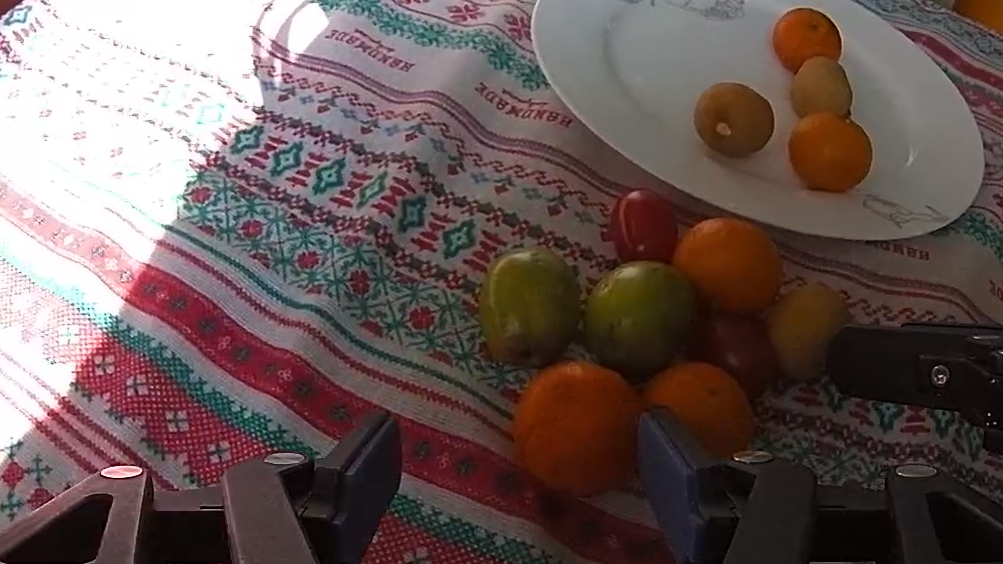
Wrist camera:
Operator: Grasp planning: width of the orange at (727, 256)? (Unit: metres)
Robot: ~0.031 m.
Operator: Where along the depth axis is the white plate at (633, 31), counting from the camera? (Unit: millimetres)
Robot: ~317 mm.
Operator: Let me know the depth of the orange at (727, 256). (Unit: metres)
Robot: ~0.206 m.
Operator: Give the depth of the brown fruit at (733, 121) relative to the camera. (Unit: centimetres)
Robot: ~25.3 cm.
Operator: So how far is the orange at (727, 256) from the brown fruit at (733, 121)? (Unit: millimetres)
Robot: ~68 mm.
